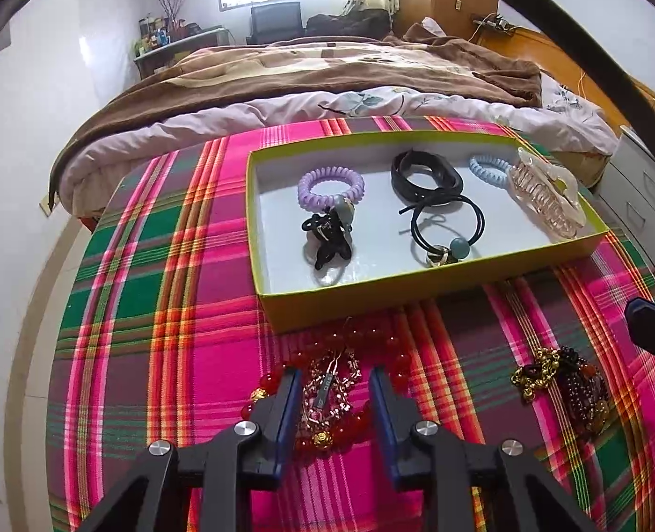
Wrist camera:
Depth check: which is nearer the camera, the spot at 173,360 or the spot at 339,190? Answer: spot at 173,360
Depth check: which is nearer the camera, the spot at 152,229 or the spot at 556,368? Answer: spot at 556,368
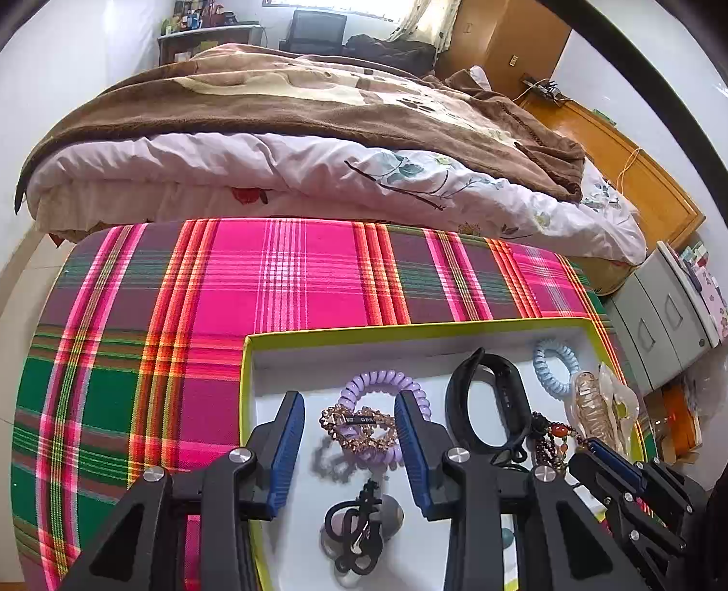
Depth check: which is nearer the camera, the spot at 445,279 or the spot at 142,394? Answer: spot at 142,394
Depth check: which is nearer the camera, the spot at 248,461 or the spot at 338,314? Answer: spot at 248,461
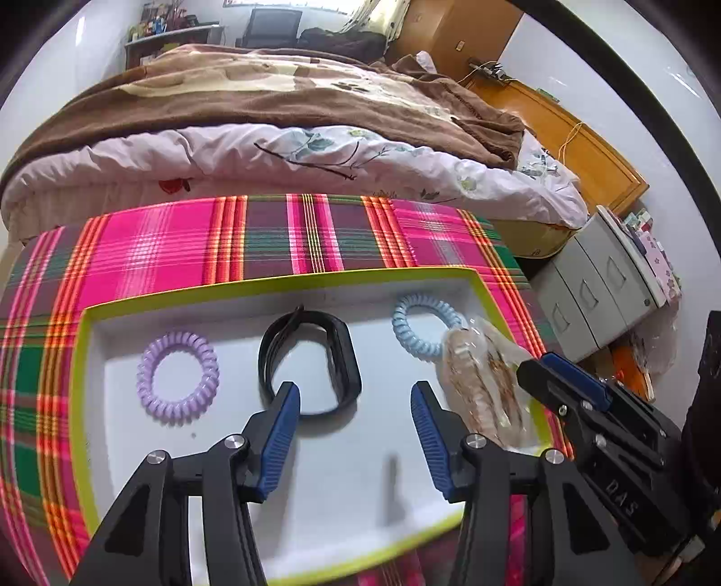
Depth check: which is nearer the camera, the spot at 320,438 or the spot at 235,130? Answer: spot at 320,438
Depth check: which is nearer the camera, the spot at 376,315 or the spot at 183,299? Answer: spot at 183,299
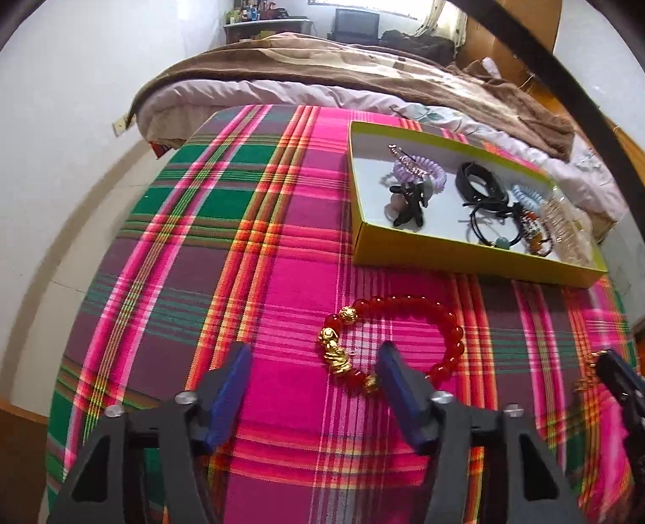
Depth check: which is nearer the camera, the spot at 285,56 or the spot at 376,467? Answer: spot at 376,467
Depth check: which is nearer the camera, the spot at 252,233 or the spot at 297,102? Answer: spot at 252,233
